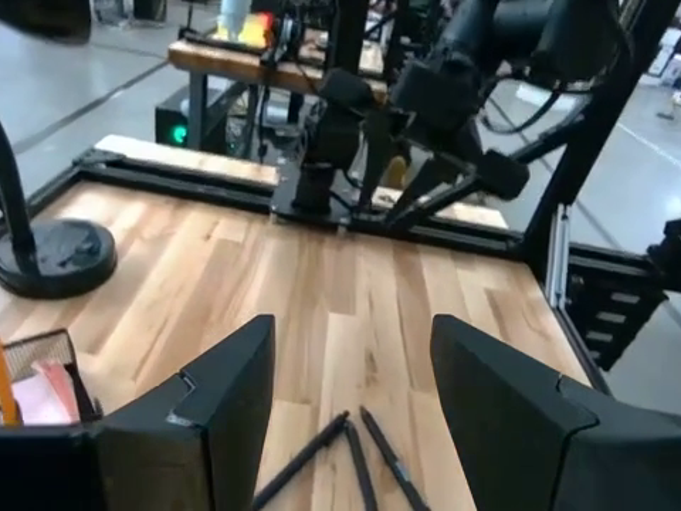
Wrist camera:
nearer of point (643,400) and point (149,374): Point (149,374).
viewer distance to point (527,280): 72.5 centimeters.
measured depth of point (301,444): 40.8 centimeters.
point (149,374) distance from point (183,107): 185.9 centimeters.
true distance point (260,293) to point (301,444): 21.4 centimeters.
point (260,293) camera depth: 57.1 centimeters.
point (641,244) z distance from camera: 297.0 centimeters.
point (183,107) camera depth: 204.0 centimeters.
